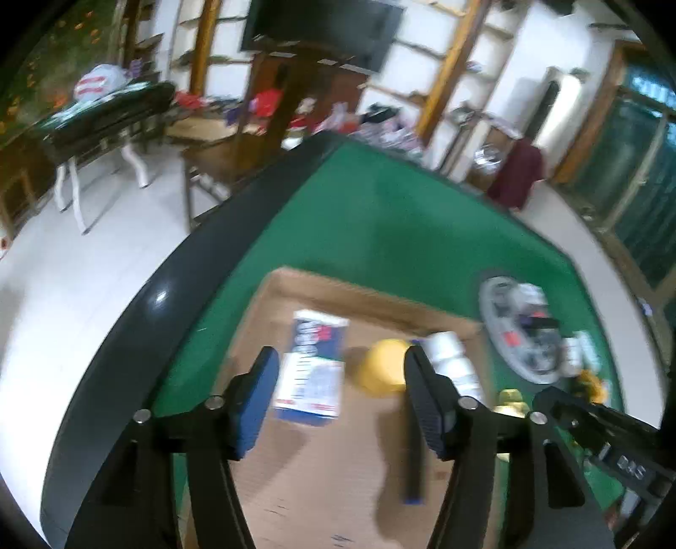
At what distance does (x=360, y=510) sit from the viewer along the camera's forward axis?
12.4 cm

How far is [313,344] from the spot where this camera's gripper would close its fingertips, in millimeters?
36

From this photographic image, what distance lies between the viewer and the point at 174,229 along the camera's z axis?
1143 mm

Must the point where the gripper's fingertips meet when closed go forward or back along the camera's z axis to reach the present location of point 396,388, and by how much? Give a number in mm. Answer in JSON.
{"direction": "forward", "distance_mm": 42}

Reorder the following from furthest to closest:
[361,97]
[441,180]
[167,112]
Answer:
[361,97], [167,112], [441,180]

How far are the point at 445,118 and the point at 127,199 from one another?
232.5 centimetres

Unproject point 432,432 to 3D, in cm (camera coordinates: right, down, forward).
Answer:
(3.0, 4.7, 7.1)

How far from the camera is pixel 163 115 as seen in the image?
982 millimetres

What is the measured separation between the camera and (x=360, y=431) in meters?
0.16

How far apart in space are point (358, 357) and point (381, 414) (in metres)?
0.05

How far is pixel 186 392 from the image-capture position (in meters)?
0.15

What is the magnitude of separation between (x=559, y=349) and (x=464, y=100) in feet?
6.50

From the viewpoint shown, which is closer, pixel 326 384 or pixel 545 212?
pixel 326 384

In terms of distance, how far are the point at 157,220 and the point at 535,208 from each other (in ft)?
8.36

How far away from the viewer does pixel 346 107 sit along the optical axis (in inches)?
66.79

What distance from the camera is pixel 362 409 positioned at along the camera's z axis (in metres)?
0.17

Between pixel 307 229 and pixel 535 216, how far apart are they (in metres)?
2.02

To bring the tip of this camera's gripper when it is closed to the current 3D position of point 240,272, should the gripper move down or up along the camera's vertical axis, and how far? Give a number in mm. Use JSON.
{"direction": "up", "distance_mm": 48}

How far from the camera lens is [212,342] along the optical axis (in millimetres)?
178

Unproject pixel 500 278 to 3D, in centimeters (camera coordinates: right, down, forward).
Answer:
(25.5, -1.4, 35.5)

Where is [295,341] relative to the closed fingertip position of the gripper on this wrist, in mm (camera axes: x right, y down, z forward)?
(-27, -1, 30)

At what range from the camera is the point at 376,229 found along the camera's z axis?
1.083ft

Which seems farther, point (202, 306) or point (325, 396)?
point (202, 306)

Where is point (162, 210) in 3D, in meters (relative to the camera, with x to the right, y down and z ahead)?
(-1.010, -0.443, 1.198)

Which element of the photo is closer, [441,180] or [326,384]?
[326,384]

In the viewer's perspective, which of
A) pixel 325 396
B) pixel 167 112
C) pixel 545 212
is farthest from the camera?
pixel 545 212

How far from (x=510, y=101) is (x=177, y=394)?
233.1 centimetres
